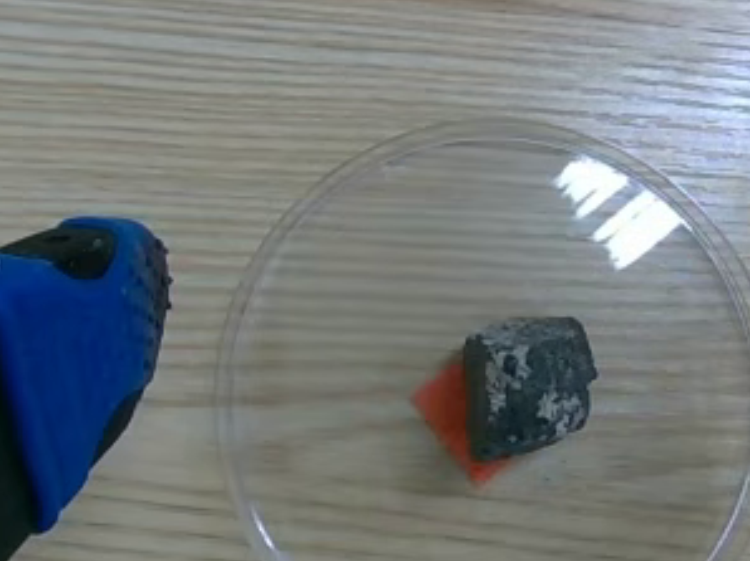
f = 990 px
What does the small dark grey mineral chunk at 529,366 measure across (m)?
0.019 meters.
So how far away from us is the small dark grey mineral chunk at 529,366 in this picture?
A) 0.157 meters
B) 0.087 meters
A
